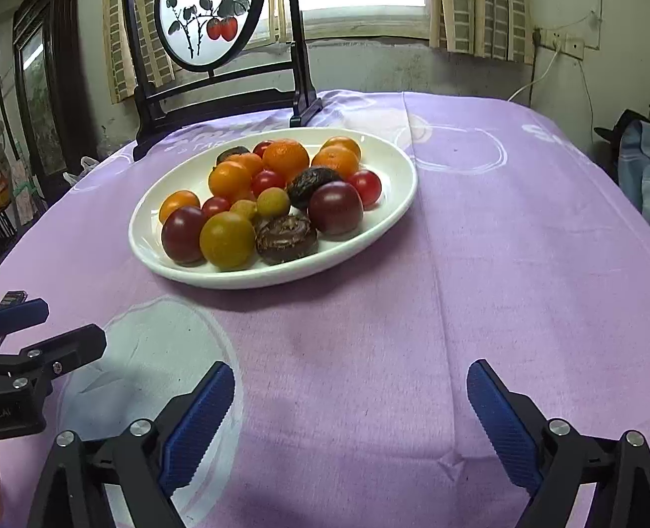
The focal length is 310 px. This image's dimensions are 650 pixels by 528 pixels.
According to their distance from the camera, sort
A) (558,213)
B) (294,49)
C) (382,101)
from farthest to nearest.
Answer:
(382,101), (294,49), (558,213)

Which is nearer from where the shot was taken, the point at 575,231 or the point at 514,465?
the point at 514,465

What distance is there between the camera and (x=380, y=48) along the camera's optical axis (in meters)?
0.860

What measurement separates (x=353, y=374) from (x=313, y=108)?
18.74 inches

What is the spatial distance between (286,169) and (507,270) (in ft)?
0.665

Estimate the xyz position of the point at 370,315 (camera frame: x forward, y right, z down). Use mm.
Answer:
(176, 26, 30)

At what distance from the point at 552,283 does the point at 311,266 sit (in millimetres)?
163

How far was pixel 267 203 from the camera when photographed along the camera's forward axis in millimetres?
219

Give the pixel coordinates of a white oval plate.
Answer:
[390, 199]

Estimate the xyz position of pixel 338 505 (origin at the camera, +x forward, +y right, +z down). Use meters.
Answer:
(0.100, 0.003, 0.102)

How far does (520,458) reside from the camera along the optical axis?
5.7cm

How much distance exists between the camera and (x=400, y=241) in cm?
22.0

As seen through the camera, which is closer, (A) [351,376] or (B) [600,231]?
(A) [351,376]

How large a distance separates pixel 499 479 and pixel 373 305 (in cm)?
12.1

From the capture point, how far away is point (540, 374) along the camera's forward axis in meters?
0.126

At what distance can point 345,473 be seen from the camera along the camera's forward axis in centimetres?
11.1

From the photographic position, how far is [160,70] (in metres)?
0.924

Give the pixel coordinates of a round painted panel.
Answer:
[211,5]

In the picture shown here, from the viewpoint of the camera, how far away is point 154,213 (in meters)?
0.260
